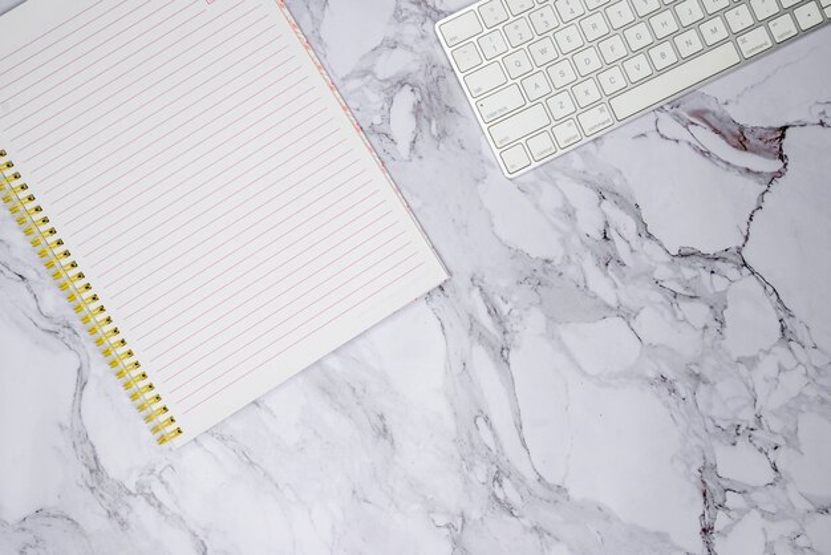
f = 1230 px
Measured along its longest side, the keyboard key near (675, 81) is about 0.091 m.
From the lens, the keyboard key near (675, 81) is about 0.812 m away.
